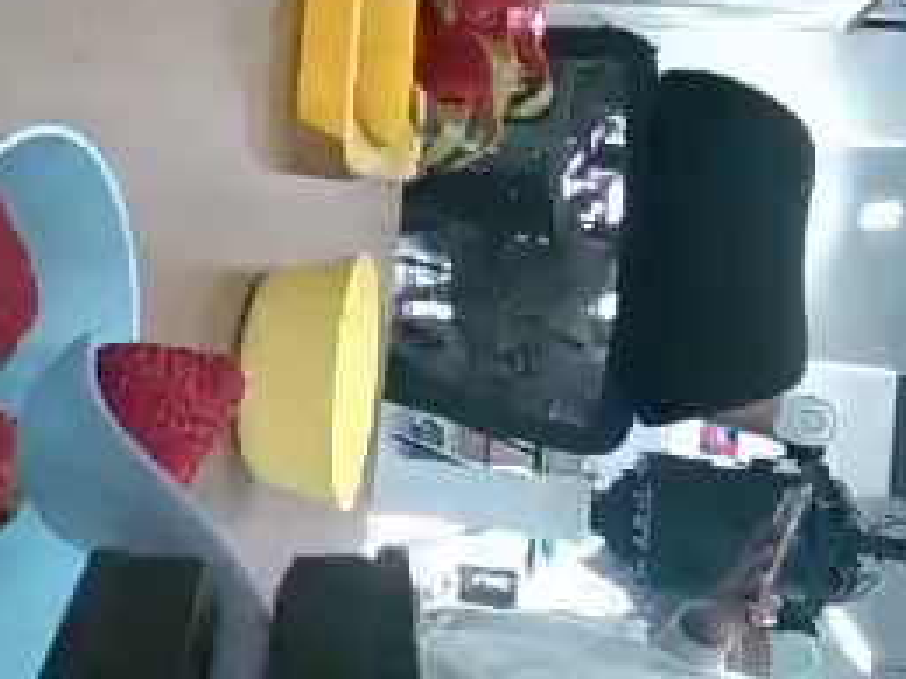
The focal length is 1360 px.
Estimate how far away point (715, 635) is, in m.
1.666
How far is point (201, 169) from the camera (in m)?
0.523
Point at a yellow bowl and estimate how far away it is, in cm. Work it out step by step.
Location: (313, 316)
Edge pixels: (305, 493), (314, 266)
Apparent size = √((314 - 305)² + (493 - 266)²) = 227 px
True size ≈ 10.0 cm
Distance = focal length · true size / apparent size = 1360 · 10.0 / 227 = 59.9 cm
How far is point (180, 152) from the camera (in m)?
0.496
